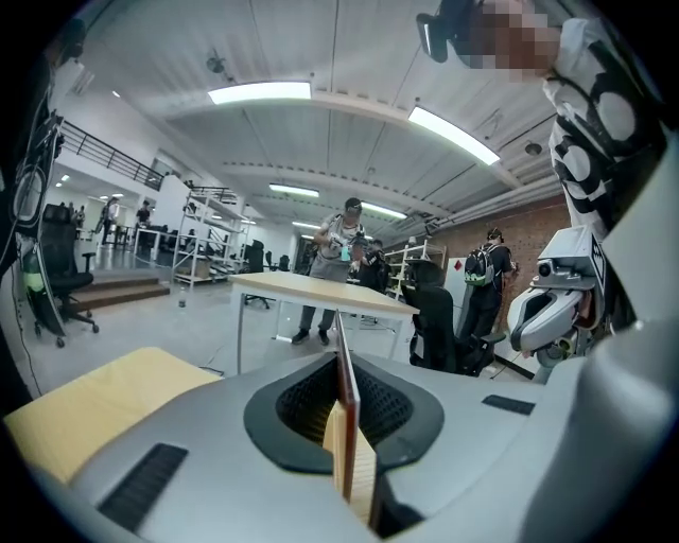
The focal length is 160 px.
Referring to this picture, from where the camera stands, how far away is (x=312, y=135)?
1984 mm

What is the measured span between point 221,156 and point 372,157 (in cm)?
313.3

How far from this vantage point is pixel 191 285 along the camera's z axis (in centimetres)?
242.9

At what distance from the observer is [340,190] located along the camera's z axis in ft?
11.478

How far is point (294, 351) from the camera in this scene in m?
1.523

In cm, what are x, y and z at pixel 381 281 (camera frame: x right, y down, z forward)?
(86.2, 10.4, 309.3)

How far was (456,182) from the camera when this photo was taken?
7.480ft

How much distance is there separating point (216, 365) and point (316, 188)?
3.928 m

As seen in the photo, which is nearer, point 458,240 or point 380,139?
point 380,139

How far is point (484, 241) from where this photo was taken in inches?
93.45

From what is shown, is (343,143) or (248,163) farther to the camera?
(248,163)

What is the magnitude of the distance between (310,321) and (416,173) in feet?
9.884

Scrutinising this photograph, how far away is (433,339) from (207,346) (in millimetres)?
1803

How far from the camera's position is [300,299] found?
0.730m

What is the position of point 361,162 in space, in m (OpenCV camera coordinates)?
(0.422, -2.037, 2.504)

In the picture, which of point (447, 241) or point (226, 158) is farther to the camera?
point (447, 241)

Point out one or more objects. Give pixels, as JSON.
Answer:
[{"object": "card stand", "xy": [347, 403]}]

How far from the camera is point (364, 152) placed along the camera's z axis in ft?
7.260
